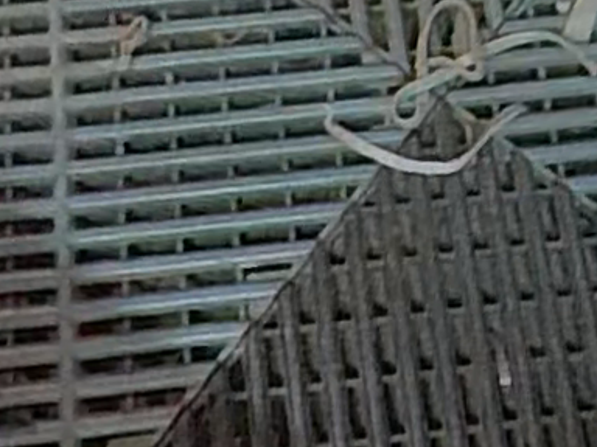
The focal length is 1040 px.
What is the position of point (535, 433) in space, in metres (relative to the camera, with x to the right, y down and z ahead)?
(0.082, 0.072, 0.360)

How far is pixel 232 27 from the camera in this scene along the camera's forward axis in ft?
1.288

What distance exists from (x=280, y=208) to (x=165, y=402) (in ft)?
0.258

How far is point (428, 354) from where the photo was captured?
37.1 cm

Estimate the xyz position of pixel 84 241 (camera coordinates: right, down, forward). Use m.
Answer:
(-0.076, 0.006, 0.376)

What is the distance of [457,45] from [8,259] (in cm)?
18.3

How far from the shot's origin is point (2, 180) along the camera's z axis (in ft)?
1.251

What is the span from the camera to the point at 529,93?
0.388 metres

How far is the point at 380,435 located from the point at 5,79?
0.624ft

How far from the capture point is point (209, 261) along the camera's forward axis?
374 mm

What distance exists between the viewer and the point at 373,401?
0.364 meters

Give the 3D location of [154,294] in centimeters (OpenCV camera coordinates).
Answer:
(-5.1, 2.5, 37.0)

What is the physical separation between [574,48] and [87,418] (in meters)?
0.223

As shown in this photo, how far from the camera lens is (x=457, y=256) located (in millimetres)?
380

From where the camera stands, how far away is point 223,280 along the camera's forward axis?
1.220 feet

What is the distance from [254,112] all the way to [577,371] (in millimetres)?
150

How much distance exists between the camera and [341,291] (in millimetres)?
374

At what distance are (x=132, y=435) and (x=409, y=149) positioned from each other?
5.52 inches

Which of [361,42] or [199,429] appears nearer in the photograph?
[199,429]
